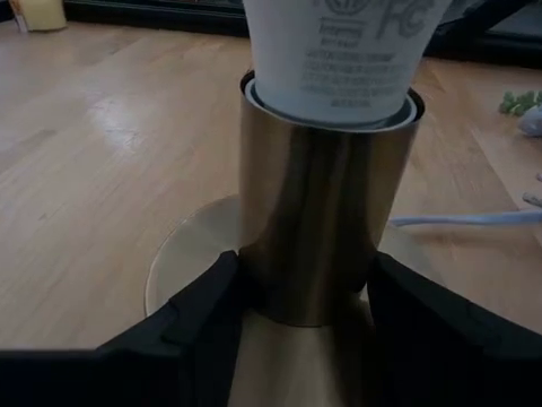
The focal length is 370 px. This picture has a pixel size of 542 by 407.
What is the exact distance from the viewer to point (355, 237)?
85mm

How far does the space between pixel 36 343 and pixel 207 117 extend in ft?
0.558

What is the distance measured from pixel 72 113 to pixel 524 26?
47.6cm

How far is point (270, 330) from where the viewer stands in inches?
4.16

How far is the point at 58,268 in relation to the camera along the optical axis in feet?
0.448

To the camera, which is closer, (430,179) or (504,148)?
(430,179)

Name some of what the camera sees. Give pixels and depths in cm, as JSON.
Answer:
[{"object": "disc", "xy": [186, 256], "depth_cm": 13.5}]

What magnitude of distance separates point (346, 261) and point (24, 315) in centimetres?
10.8

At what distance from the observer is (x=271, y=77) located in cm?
6.7

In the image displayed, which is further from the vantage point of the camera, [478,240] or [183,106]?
[183,106]

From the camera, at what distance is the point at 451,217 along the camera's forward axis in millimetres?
166

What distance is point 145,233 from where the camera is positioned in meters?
0.154

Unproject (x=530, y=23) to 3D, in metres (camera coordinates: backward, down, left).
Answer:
(-0.432, -0.214, -0.308)

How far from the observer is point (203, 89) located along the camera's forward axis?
0.283m

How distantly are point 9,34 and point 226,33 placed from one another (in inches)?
8.66

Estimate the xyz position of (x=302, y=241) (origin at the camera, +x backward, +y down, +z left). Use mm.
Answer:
(-84, 9, -7)

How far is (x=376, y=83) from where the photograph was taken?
0.063m

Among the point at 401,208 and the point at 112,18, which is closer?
the point at 401,208
